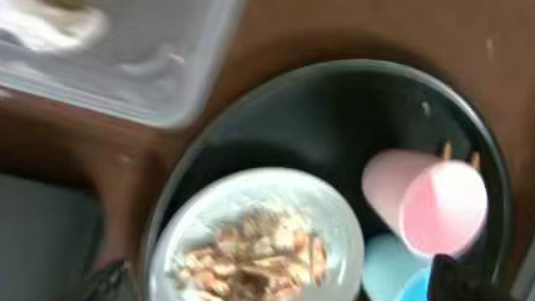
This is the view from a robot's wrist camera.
Would you agree or disagree that, from the camera's view, the pink cup is not on the gripper's right?
(A) agree (B) disagree
Answer:
B
Which border of the frame, left or right, lies furthest from the pink cup?
(A) right (B) left
Answer:
B
